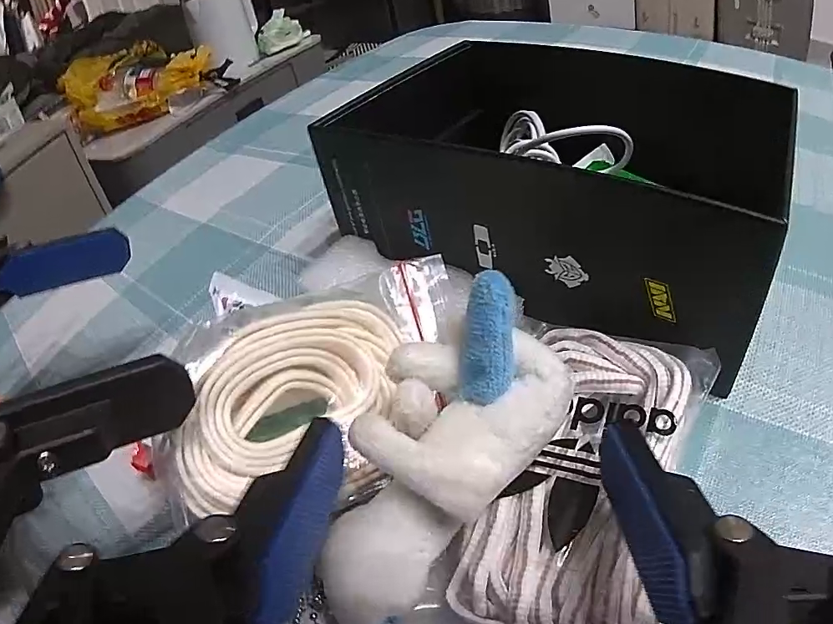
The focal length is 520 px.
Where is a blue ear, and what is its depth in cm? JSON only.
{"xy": [488, 343], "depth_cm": 11.8}
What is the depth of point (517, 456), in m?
0.12
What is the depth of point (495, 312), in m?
0.12
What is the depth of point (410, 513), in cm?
11.7
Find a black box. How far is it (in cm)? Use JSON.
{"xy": [556, 234], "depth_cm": 15.9}
